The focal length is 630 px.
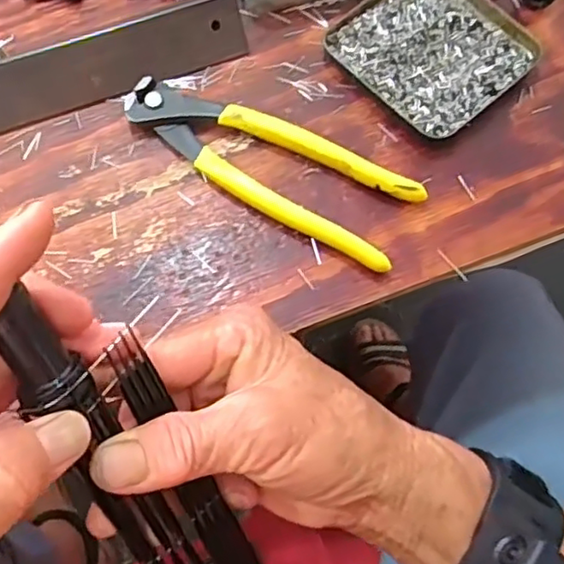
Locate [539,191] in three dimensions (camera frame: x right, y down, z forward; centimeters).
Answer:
(14.0, -5.0, 35.2)

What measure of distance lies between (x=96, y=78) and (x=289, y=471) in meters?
0.24

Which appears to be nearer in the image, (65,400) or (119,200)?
(65,400)

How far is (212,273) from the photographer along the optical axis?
33.0 centimetres

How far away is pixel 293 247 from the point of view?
335 mm

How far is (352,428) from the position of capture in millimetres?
243

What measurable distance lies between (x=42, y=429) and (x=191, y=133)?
0.644 feet

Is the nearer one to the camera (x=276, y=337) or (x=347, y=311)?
(x=276, y=337)

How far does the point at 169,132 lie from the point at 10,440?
203 millimetres

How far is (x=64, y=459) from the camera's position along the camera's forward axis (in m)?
0.20

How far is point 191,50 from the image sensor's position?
35.6 centimetres

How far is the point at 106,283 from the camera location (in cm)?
32.3

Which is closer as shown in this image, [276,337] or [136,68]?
[276,337]

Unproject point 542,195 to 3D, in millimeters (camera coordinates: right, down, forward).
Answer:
(140, -47, 350)

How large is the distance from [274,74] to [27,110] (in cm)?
14.3

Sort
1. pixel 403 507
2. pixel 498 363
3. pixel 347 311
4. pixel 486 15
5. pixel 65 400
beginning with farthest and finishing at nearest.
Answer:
1. pixel 498 363
2. pixel 486 15
3. pixel 347 311
4. pixel 403 507
5. pixel 65 400

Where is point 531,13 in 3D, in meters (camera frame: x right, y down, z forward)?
(0.150, -0.162, 0.383)

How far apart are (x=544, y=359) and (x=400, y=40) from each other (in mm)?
305

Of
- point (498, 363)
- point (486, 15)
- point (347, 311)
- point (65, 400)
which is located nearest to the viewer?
point (65, 400)

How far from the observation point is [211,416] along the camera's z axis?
0.756 ft

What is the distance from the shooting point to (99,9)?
0.38 meters

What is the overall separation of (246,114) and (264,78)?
40mm

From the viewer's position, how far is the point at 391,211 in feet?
1.12
